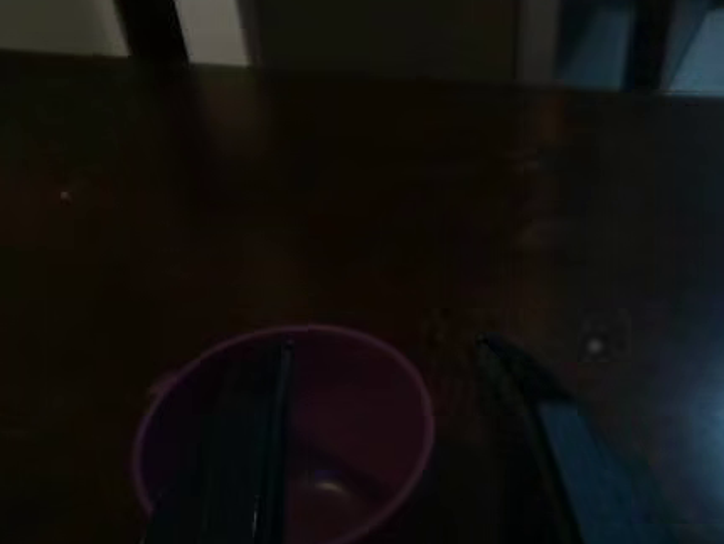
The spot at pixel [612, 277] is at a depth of 33 cm.
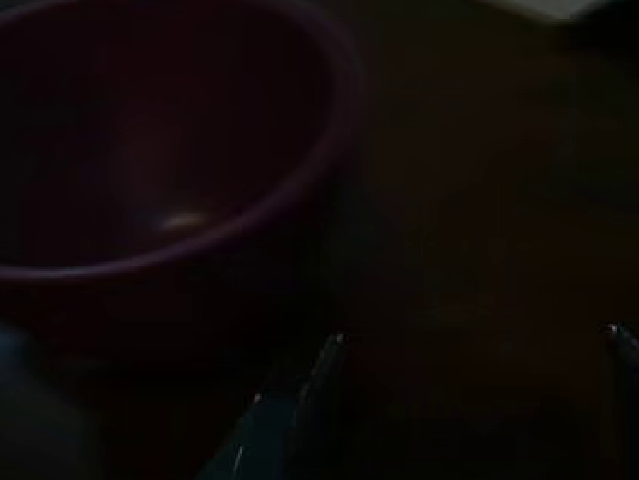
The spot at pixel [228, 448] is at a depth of 8 cm.
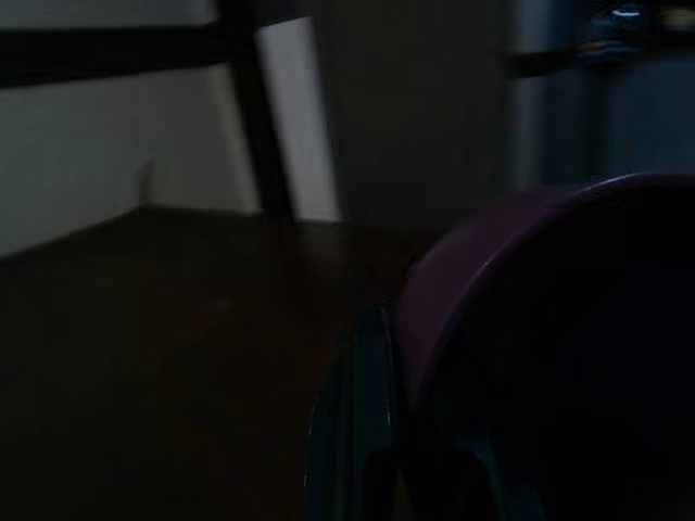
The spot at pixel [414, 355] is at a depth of 8 cm.
